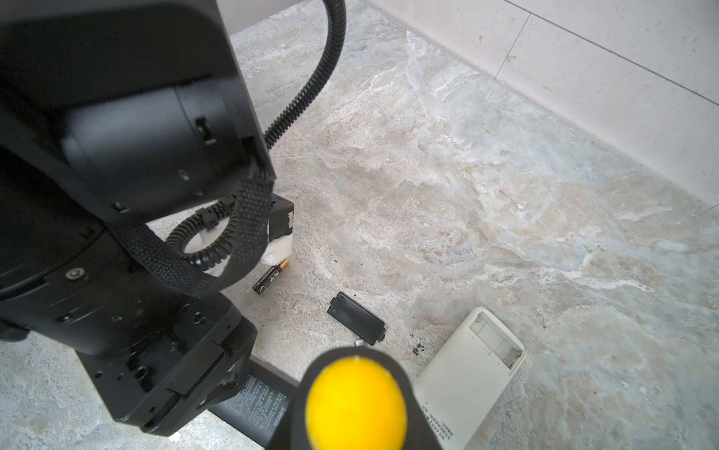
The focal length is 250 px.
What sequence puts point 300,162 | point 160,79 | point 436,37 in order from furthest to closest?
point 436,37, point 300,162, point 160,79

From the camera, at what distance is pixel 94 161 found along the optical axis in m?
0.073

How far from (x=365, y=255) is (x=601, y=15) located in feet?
1.332

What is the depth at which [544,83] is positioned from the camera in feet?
1.279

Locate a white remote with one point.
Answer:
[467, 374]

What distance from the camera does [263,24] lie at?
0.447m

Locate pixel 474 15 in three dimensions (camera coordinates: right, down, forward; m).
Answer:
(0.205, -0.340, 0.405)

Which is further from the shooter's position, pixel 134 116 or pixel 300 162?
pixel 300 162

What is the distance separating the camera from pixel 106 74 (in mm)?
63

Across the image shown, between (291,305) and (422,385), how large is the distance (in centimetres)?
13.6

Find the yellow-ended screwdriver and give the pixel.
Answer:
[356, 405]

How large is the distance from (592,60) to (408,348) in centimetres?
43.4

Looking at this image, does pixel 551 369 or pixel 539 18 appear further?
pixel 539 18

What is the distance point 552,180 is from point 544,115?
0.116m

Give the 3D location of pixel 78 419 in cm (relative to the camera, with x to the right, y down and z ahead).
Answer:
(-22.5, 13.7, 21.0)

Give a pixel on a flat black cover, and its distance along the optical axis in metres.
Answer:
(356, 318), 0.247 metres

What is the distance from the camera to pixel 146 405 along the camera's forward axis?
116 mm

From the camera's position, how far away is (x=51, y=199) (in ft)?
0.270

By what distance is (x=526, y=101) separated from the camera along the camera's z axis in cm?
39.3

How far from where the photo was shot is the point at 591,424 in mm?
220
